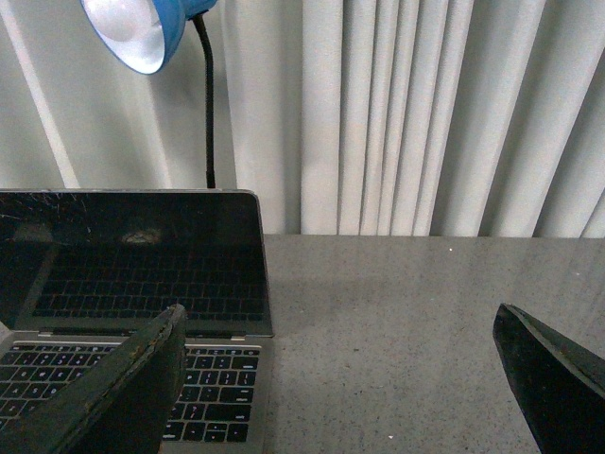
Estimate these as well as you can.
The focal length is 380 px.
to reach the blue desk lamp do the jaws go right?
No.
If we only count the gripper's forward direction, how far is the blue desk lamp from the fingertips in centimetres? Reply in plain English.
Approx. 33.2 centimetres.
